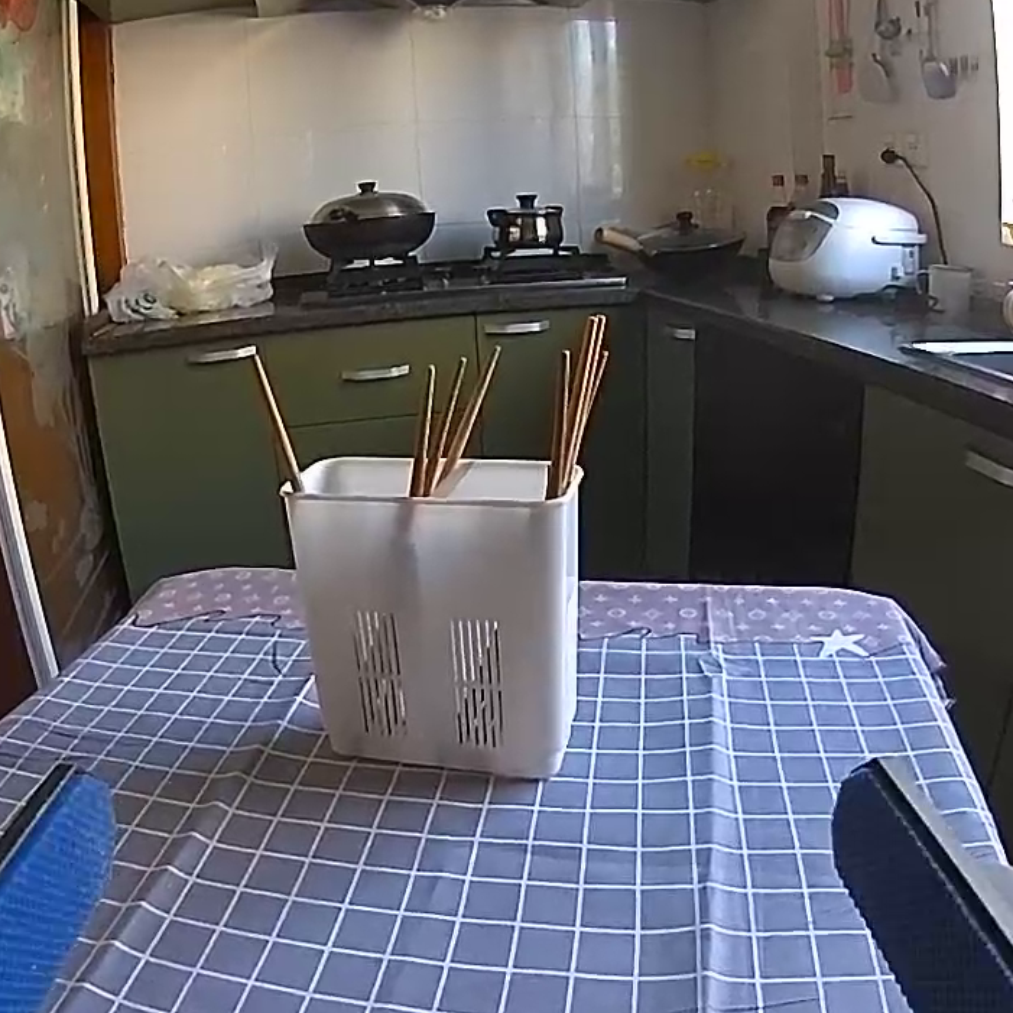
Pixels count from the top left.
The physical width of the white holder comes out to 0.14 m.
